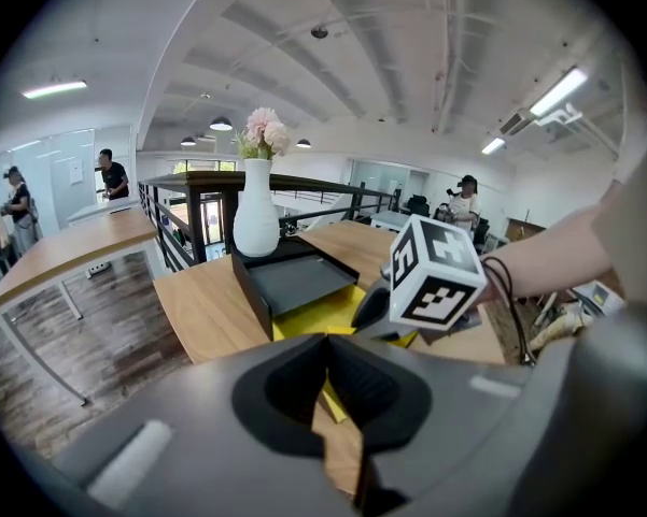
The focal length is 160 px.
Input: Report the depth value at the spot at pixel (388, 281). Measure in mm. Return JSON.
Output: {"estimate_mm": 220}
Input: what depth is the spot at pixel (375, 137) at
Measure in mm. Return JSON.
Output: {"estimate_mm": 4597}
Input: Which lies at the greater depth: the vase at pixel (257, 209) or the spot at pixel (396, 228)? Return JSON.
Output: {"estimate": "spot at pixel (396, 228)"}
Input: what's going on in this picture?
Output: it's a wide fisheye view from a gripper over a wooden table in a bright white room, with flowers in a vase, a dark tray, someone's arm by a patterned cube, and a few people in the background.
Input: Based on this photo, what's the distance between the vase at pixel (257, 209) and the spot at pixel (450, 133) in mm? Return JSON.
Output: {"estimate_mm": 6561}
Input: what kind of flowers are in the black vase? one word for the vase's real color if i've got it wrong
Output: white
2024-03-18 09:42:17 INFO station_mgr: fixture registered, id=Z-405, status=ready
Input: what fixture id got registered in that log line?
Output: the fixture id is Z-405.
